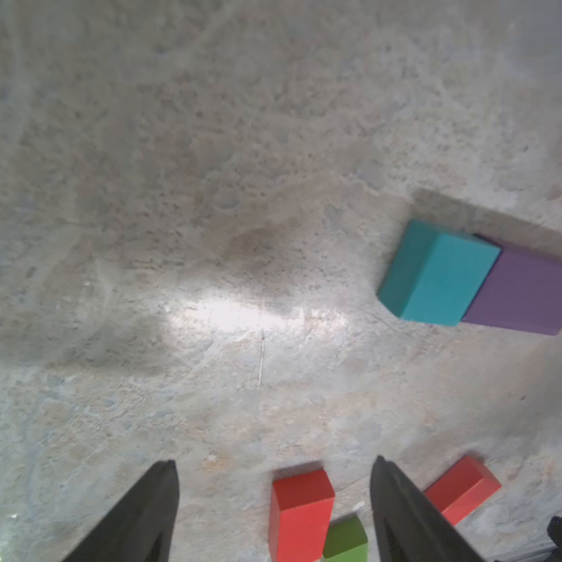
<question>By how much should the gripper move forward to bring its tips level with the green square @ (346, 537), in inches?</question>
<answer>About 1.8 inches, forward only.</answer>
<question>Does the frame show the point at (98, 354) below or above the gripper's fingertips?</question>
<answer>The point at (98, 354) appears above the gripper's fingertips in the frame.</answer>
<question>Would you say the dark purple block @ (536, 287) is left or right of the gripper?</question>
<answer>Confirmed: right.</answer>
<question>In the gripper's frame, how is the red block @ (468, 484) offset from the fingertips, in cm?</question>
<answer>Measured from the fingertips in the gripper's frame, the red block @ (468, 484) lies 11.8 centimeters to the right, 9.6 centimeters down and 6.0 centimeters forward.</answer>
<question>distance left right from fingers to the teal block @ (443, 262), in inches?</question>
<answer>That's 2.1 inches to the right.</answer>
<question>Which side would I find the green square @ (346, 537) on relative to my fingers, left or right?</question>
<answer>Easy: right.</answer>
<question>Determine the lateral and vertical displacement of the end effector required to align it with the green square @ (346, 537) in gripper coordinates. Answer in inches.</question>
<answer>To line the gripper up with the green square @ (346, 537) in its own frame, it should move 1.7 inches to the right and 4.7 inches down.</answer>
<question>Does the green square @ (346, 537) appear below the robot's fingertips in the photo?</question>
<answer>Yes.</answer>
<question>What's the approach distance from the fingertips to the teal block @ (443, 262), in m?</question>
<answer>0.032 meters ahead.</answer>
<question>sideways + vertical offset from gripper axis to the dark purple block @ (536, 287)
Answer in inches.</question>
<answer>Shift 3.9 inches to the right and 1.4 inches up.</answer>
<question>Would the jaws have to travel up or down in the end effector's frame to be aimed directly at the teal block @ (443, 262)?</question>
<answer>In the end effector's frame, the vertical direction toward the teal block @ (443, 262) is up.</answer>
